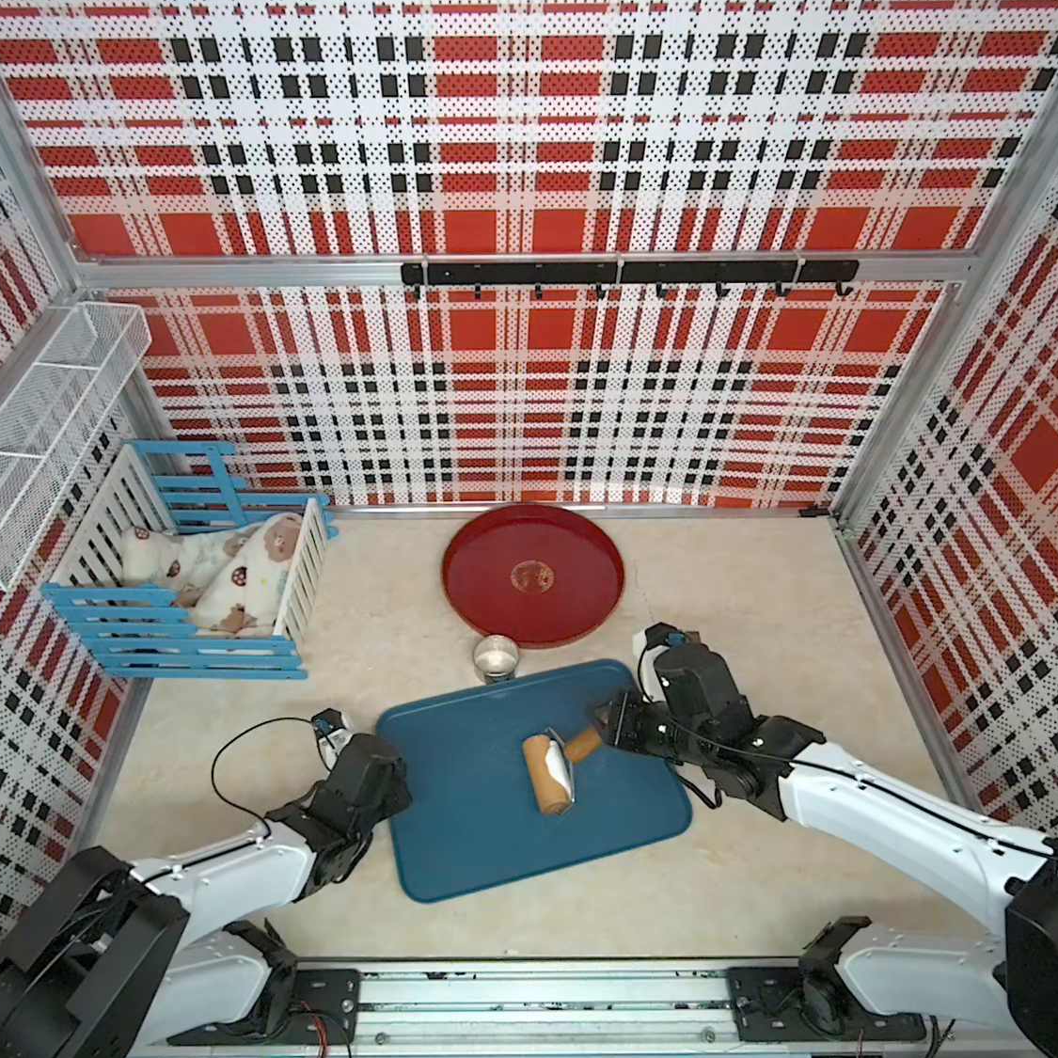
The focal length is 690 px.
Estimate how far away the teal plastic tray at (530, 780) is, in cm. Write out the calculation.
True span ≈ 27.9 cm
Edge pixels: (510, 680), (550, 879)
Apparent span = sqrt((550 - 510)^2 + (879 - 680)^2) = 203 px
Distance = focal length * true span / apparent span = 690 * 27.9 / 203 = 94.8 cm
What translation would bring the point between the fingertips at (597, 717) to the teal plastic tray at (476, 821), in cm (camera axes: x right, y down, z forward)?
-15.1, 13.6, 1.9
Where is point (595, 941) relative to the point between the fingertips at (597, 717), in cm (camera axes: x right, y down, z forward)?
-1.0, 25.1, -5.1
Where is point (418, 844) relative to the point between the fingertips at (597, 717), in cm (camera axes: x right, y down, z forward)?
-22.2, 15.9, 0.4
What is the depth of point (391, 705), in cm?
98.2
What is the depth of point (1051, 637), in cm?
82.3
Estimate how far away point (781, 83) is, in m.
0.768
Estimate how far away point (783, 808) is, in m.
0.589
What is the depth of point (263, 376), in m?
1.079
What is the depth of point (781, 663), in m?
1.051
